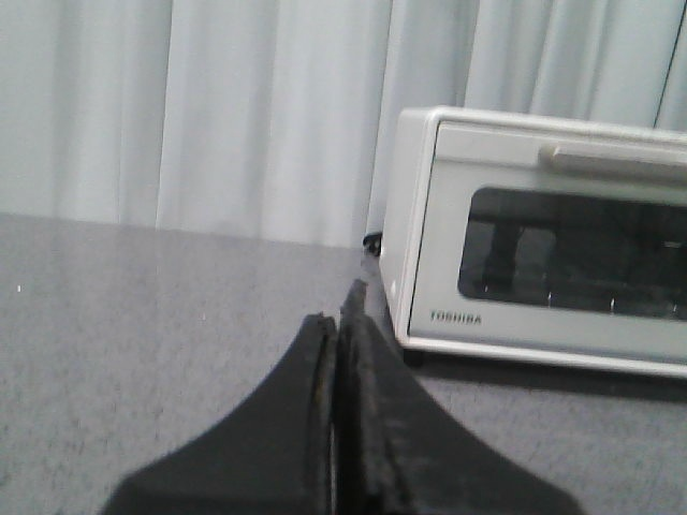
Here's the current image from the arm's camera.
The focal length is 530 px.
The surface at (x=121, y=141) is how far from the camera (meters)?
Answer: Its depth is about 0.768 meters.
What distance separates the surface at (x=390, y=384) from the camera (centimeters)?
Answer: Somewhere near 9.2 centimeters.
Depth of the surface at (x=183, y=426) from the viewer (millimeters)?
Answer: The camera is 334 millimeters from the surface at (x=183, y=426).
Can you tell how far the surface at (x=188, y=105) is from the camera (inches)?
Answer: That's 29.8 inches.
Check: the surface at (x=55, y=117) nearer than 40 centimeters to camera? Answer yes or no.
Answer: No.
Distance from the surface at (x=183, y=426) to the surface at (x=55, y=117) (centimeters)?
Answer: Approximately 60.0 centimeters.
